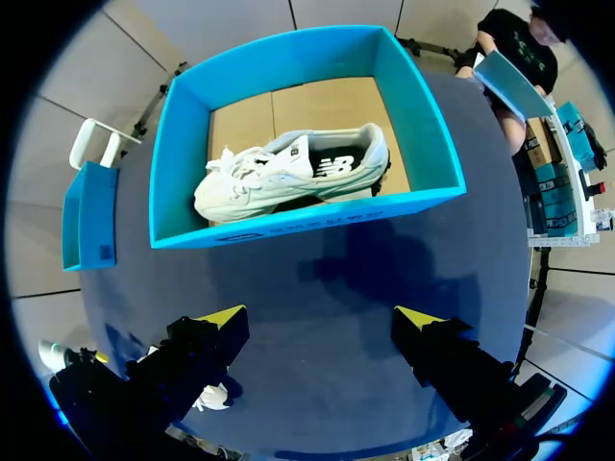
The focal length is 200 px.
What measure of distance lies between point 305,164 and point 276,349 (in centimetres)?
30.4

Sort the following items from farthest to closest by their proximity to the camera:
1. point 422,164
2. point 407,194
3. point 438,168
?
point 422,164 > point 438,168 > point 407,194

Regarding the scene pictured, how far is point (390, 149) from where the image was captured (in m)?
0.308

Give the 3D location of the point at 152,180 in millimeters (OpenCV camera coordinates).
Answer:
(-227, -76, 195)

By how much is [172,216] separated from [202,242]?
2.69 inches

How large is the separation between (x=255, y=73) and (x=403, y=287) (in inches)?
17.94

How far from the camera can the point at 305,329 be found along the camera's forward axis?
31.2cm

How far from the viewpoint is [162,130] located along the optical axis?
202 mm

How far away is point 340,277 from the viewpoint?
31.0 cm

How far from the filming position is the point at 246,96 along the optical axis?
0.321m

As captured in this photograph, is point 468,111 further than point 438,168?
Yes

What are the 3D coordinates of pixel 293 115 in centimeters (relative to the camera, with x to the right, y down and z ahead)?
(-5.0, -22.0, 32.1)

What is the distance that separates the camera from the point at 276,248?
0.318 meters

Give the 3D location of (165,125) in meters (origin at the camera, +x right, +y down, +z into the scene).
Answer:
(-0.238, -0.170, 0.206)

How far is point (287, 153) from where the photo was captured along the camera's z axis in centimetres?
21.3

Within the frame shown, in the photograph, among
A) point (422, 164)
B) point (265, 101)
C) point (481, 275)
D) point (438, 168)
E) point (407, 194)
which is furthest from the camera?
point (265, 101)

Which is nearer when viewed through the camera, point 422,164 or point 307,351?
point 422,164

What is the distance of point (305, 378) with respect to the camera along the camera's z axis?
1.013 ft

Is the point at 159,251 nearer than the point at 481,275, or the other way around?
the point at 481,275

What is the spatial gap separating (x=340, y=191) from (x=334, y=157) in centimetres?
6.3

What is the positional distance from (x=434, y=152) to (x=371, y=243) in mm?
166

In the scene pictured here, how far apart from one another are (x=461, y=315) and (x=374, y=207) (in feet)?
0.969

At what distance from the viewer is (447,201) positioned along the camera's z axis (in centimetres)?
29.9
